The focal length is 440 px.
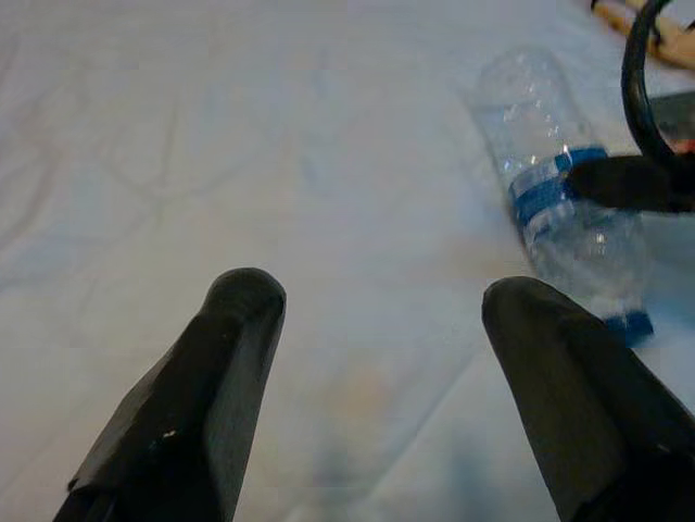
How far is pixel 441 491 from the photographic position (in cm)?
20.9

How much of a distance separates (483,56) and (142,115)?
0.984 feet

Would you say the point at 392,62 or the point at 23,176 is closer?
the point at 23,176

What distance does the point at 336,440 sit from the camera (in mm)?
211

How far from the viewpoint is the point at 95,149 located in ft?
1.068

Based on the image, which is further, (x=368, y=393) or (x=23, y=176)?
(x=23, y=176)

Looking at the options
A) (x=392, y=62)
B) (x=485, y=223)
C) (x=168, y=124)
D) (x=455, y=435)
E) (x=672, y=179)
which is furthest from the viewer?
(x=392, y=62)

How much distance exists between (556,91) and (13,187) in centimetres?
41.2

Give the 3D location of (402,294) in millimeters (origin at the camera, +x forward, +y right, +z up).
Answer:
(250, 28, -17)

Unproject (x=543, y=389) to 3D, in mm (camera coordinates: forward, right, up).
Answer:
(78, 34, -22)

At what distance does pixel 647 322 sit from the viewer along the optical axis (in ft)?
0.766

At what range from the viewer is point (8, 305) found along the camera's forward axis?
244mm

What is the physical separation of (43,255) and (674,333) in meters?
0.364

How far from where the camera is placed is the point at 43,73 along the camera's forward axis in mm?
391

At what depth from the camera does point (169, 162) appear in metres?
0.316

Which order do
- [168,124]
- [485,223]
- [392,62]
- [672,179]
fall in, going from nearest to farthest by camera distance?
[672,179], [485,223], [168,124], [392,62]

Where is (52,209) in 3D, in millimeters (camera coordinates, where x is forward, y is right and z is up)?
(288, -197, 36)

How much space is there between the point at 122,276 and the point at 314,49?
0.919 ft

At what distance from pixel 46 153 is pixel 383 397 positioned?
11.80 inches

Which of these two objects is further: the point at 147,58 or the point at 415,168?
the point at 147,58

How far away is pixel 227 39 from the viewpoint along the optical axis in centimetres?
42.8

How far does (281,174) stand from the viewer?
307 mm

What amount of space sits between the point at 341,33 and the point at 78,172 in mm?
275
